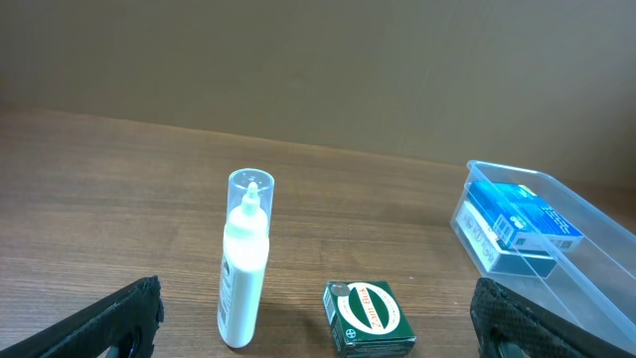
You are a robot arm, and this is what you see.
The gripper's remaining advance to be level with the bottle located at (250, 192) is 10 centimeters.
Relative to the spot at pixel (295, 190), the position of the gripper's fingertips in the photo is lower.
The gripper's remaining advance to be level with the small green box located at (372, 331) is 11 centimeters.
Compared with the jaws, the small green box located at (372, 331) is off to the right.
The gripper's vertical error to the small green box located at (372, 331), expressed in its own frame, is 15 centimeters down.
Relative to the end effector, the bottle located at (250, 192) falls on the left.
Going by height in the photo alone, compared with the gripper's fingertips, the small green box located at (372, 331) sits lower.
